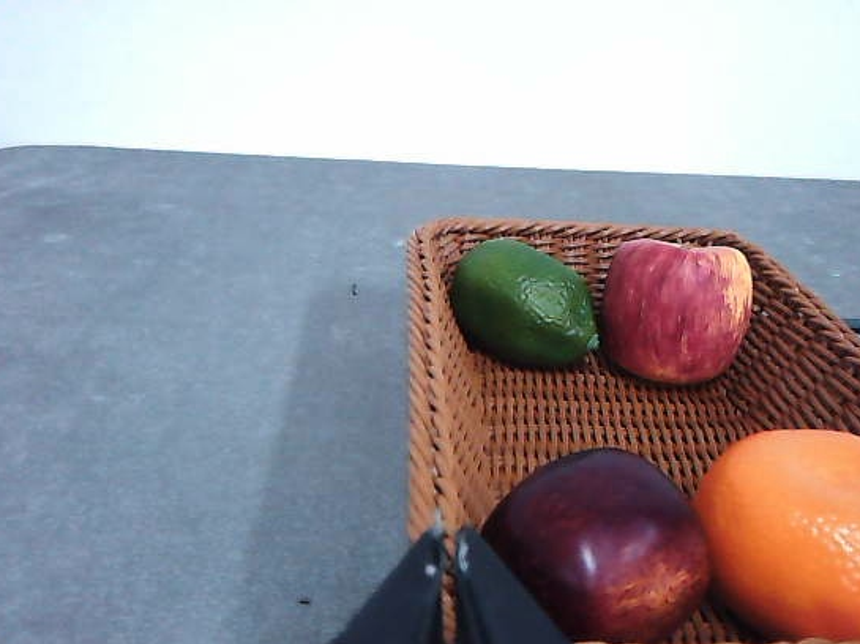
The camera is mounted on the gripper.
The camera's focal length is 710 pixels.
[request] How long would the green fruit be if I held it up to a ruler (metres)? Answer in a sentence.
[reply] The length of the green fruit is about 0.081 metres.
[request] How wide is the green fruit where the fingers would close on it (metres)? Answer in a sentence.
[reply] The breadth of the green fruit is about 0.057 metres.
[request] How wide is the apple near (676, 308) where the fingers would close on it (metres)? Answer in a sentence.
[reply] The physical width of the apple near (676, 308) comes out to 0.068 metres.
